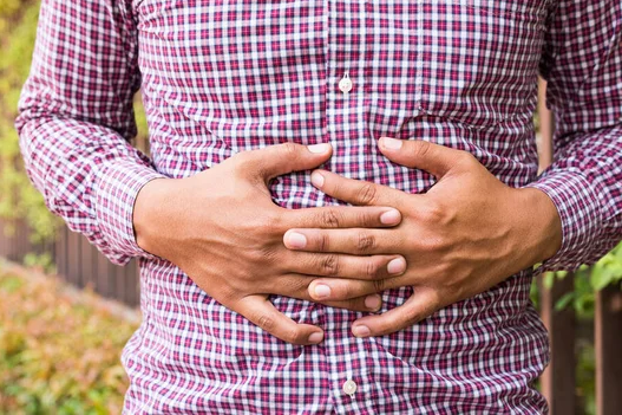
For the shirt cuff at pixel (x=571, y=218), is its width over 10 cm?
Nope
